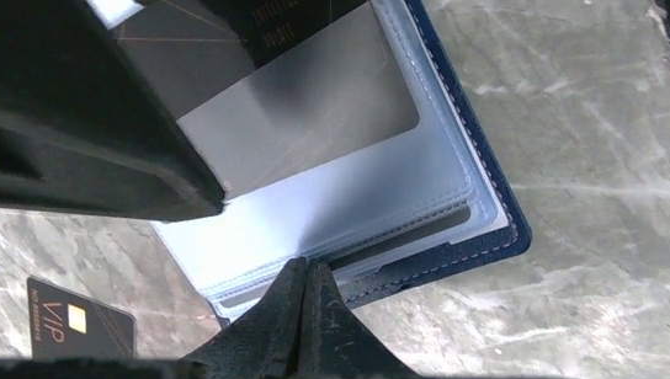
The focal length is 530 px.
Q1. i need the depth for the spot at (81, 340)
(A) 21 centimetres
(B) 39 centimetres
(C) 12 centimetres
A1. (A) 21 centimetres

Q2. distance camera the spot at (11, 188)
(A) 39 centimetres
(B) 81 centimetres
(C) 18 centimetres
(D) 9 centimetres
A2. (D) 9 centimetres

Q3. Tell me how far into the scene the spot at (310, 236) sits, measured from the camera.
(A) 60 centimetres
(B) 30 centimetres
(C) 15 centimetres
(D) 7 centimetres
A3. (C) 15 centimetres

